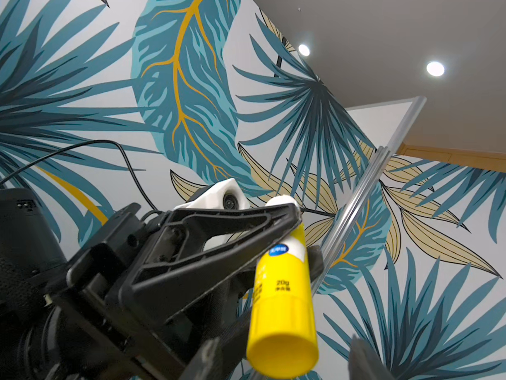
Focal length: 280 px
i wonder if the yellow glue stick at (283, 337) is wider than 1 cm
Yes

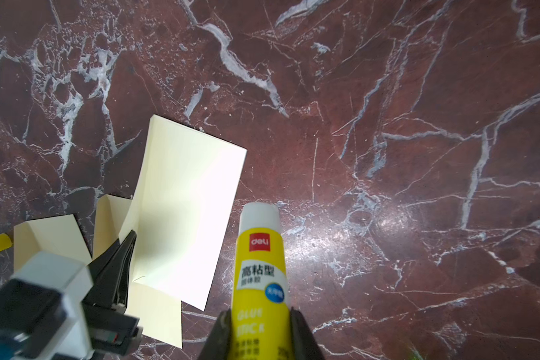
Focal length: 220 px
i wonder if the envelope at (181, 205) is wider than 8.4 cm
Yes

